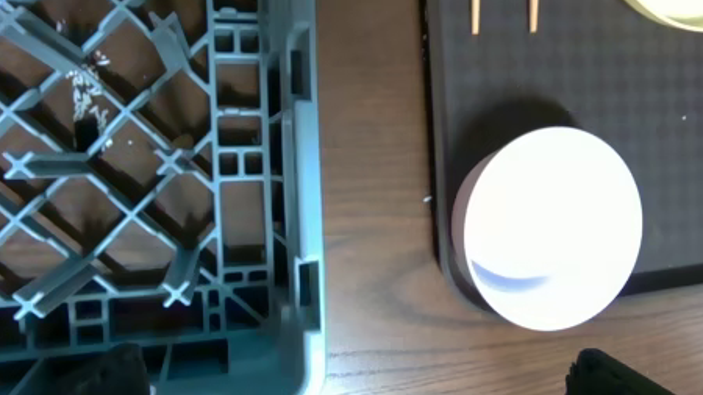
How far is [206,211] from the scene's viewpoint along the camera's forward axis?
0.29m

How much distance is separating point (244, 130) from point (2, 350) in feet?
0.55

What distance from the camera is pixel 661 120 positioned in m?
0.36

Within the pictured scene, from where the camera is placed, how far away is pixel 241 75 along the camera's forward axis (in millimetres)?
285

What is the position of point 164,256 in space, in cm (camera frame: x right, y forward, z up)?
(-10.5, 28.7, -3.3)

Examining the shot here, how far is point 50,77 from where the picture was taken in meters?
0.26

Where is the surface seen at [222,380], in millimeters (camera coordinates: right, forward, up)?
(-60, 237, -85)

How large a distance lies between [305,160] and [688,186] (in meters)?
0.32

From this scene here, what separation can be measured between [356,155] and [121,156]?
0.13 meters

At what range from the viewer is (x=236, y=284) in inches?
11.25

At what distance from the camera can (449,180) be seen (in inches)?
12.77

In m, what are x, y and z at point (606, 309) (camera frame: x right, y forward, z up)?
(0.184, 0.362, -0.081)

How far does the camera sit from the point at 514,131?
0.33 m

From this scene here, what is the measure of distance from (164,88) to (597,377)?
0.26 metres

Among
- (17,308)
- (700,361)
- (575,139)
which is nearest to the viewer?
(17,308)

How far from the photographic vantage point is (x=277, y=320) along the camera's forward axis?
0.27 meters

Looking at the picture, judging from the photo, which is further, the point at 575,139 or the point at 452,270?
the point at 452,270

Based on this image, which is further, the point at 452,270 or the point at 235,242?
the point at 452,270

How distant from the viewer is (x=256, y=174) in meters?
0.29

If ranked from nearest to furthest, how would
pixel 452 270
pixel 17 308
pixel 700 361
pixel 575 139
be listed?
pixel 17 308
pixel 575 139
pixel 452 270
pixel 700 361

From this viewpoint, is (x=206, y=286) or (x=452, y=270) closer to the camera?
(x=206, y=286)

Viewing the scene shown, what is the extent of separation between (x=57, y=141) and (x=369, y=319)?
204 millimetres

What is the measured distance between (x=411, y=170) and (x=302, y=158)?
12.9 centimetres
